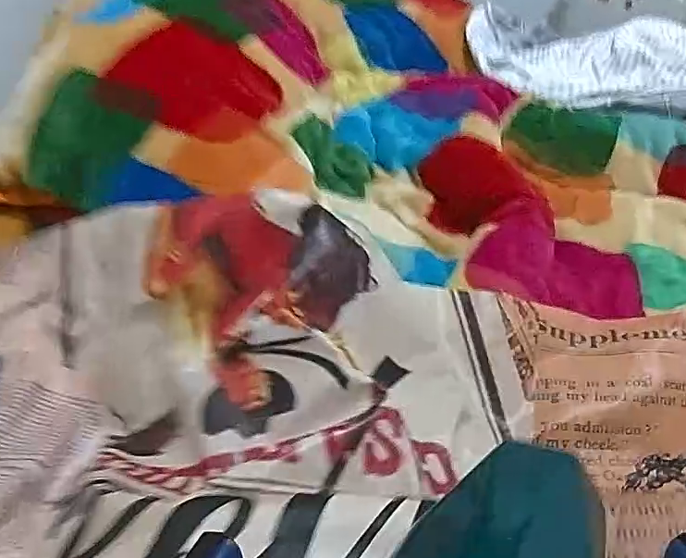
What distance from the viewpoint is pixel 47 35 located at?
659mm

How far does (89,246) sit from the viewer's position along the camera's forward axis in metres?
0.42

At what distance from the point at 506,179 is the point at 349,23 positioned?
37.0cm

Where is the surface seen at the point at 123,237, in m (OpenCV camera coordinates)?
(-0.164, -0.036, 0.403)

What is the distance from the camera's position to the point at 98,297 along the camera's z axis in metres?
0.40

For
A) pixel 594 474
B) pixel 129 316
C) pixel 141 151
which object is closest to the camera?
pixel 594 474

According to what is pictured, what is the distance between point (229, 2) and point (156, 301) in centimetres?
38.5

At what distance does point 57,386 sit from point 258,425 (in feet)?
0.58

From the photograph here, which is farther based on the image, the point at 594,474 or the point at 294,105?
the point at 294,105

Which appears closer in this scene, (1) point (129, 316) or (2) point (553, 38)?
(1) point (129, 316)

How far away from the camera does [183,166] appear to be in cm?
43.0

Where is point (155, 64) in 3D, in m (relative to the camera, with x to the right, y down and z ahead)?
(-0.179, -0.203, 0.486)

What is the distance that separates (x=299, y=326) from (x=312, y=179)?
217 millimetres

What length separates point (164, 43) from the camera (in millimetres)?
503

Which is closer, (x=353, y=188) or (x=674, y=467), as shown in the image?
(x=674, y=467)

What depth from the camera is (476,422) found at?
0.34 meters

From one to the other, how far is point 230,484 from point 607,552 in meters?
0.19

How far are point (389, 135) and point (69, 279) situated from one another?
34.8 cm

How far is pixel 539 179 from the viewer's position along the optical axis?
547 millimetres

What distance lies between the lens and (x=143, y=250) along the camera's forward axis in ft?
1.27

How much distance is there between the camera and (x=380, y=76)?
0.70m

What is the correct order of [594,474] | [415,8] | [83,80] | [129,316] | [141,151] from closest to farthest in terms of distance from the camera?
[594,474] → [129,316] → [141,151] → [83,80] → [415,8]

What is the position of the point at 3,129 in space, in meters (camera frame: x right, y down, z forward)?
(-0.384, -0.182, 0.539)
